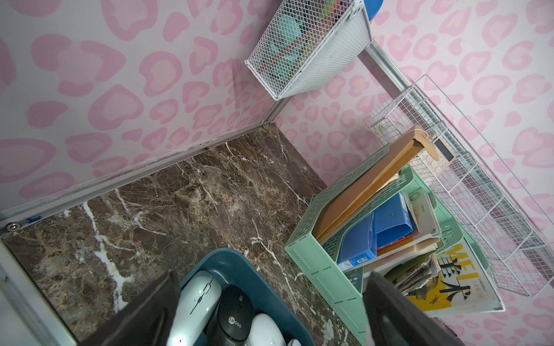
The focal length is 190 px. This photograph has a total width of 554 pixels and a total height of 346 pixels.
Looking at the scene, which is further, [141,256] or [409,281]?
[409,281]

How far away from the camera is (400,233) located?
41.0 cm

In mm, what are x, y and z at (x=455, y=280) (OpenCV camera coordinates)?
(411, 223, 429)

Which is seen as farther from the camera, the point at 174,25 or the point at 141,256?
the point at 141,256

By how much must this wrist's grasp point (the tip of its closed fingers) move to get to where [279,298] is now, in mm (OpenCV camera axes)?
(14, 144, 224)

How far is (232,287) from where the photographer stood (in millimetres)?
323

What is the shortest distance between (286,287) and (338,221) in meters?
0.176

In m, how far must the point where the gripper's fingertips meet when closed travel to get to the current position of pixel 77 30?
0.281

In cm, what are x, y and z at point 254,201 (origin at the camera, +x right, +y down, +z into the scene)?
(-4.2, 6.8, 49.3)

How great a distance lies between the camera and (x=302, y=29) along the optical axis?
32.6 cm

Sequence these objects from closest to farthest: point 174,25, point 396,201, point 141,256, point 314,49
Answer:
point 174,25
point 141,256
point 314,49
point 396,201

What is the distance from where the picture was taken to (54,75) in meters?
0.203

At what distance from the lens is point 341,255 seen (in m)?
0.432

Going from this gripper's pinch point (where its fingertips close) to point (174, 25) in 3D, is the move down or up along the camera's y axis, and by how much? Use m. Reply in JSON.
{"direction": "up", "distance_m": 0.236}

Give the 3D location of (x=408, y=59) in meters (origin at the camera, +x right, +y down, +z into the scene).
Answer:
(0.392, -0.300, 0.550)

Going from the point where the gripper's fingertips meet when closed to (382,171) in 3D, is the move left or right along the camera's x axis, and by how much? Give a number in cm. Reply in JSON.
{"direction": "right", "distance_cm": 18.3}

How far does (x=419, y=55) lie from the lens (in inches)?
21.11

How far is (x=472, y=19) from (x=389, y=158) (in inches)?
17.71

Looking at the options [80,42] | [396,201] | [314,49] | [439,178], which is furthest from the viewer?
[439,178]

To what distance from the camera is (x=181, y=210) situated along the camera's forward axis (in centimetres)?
37.1

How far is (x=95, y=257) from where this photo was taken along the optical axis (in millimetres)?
264

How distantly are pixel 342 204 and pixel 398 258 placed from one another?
16.2cm

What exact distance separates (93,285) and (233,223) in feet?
0.754

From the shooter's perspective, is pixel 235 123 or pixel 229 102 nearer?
pixel 229 102

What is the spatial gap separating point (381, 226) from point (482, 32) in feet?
1.668

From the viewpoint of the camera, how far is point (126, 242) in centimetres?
29.3

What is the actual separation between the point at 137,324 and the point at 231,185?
417mm
